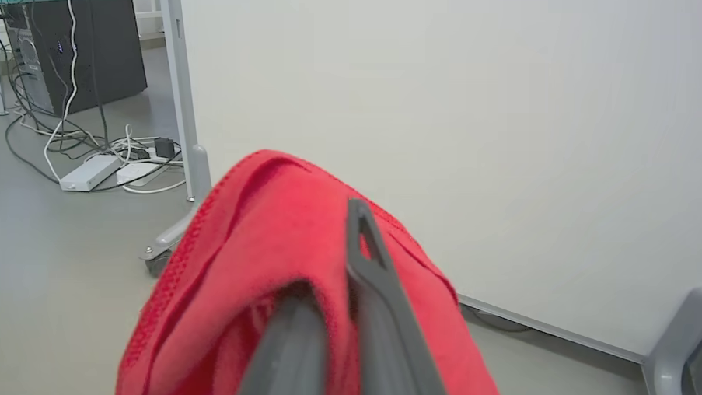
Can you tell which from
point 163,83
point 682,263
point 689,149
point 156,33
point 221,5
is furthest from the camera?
point 156,33

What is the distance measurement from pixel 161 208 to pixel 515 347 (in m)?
0.957

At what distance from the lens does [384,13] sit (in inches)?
22.44

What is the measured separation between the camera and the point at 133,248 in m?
0.916

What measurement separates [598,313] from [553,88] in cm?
39.1

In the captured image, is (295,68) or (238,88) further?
(238,88)

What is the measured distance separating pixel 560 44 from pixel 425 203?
12.51 inches

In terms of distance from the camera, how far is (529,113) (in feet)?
1.798

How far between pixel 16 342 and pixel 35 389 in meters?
0.131

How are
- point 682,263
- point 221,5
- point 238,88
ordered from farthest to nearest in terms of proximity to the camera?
point 238,88, point 221,5, point 682,263

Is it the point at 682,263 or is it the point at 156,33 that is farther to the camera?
the point at 156,33

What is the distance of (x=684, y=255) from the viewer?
1.778ft

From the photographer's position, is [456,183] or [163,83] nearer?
[456,183]

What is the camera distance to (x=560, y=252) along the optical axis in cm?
61.9

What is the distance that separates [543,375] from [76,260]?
3.336 ft

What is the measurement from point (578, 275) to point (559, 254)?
48mm

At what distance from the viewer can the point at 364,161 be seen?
2.295ft

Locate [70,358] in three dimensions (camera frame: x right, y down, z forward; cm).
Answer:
(-49.2, 28.4, 65.1)

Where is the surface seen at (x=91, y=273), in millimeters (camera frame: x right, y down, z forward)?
(-578, 169, 833)

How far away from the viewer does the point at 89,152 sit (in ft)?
4.408

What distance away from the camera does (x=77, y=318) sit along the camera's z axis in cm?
72.7

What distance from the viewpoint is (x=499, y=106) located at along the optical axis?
1.839 feet

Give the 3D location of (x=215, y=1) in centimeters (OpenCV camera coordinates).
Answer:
(-24.8, -35.9, 68.3)
